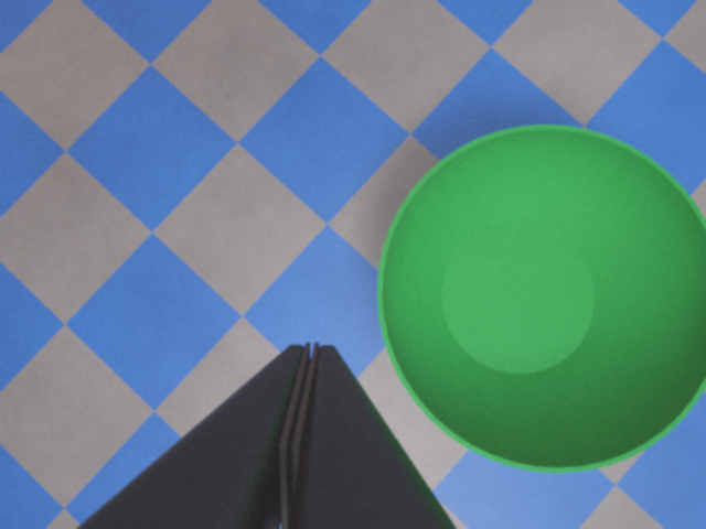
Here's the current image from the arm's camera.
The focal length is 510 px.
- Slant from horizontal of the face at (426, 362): 50°
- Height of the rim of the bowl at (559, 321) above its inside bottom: 4.2 centimeters
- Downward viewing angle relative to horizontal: 85°
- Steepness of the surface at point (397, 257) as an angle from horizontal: 61°
